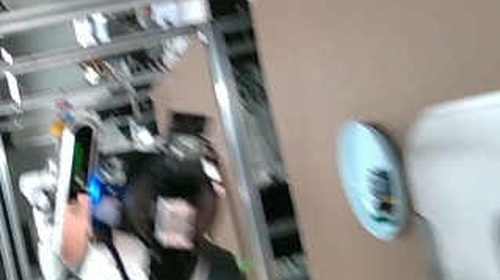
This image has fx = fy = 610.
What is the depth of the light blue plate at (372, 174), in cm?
93.5
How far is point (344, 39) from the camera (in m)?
0.976
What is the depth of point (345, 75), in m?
0.998
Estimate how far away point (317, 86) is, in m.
1.142
